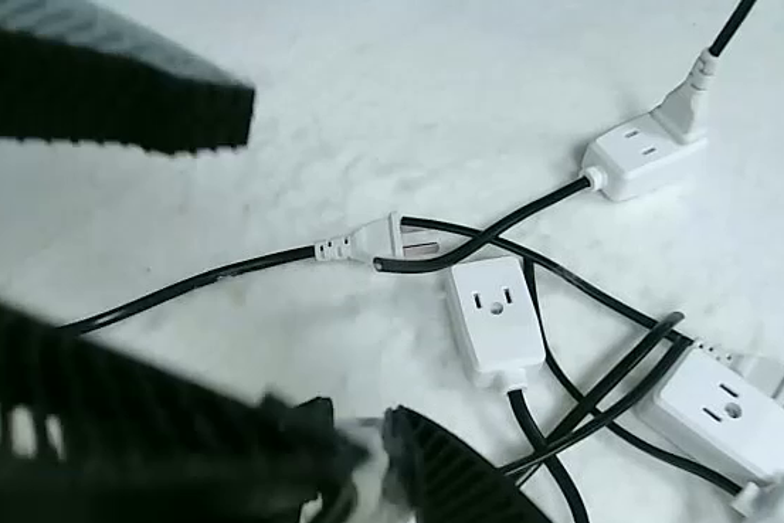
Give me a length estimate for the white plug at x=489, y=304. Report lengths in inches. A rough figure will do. Based on the photo, the length of the white plug at x=489, y=304 is estimated at 2 inches.
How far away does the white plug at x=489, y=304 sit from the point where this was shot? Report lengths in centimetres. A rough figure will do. From the viewpoint of this photo, the white plug at x=489, y=304 is 24 centimetres away.
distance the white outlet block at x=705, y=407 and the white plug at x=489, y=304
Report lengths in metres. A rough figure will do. A string stretched from the white outlet block at x=705, y=407 to the white plug at x=489, y=304 would measure 0.08 metres.
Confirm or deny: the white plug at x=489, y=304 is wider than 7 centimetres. no
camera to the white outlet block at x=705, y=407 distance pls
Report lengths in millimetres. Along the camera's viewing axis, the white outlet block at x=705, y=407 is 222 millimetres out.
